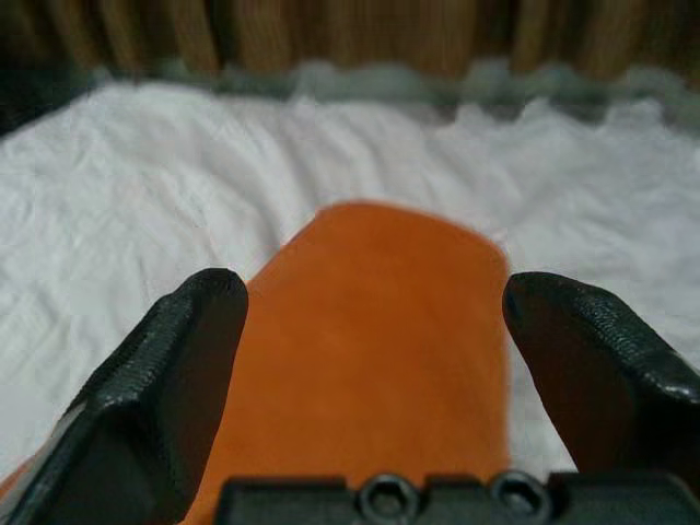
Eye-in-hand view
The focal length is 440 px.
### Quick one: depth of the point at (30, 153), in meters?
Estimated at 0.815m.

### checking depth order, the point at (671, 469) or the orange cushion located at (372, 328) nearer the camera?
The point at (671, 469) is closer.

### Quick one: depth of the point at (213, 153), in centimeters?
The depth is 78.1cm.

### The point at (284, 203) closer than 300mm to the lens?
no

